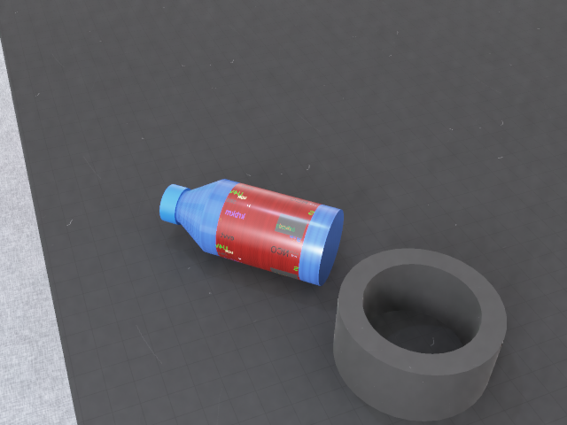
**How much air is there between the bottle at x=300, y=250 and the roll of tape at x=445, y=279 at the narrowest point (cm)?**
2.4 cm.

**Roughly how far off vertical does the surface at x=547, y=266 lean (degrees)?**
90°.

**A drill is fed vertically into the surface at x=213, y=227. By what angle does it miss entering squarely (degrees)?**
63°.

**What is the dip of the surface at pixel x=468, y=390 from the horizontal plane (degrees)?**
90°.

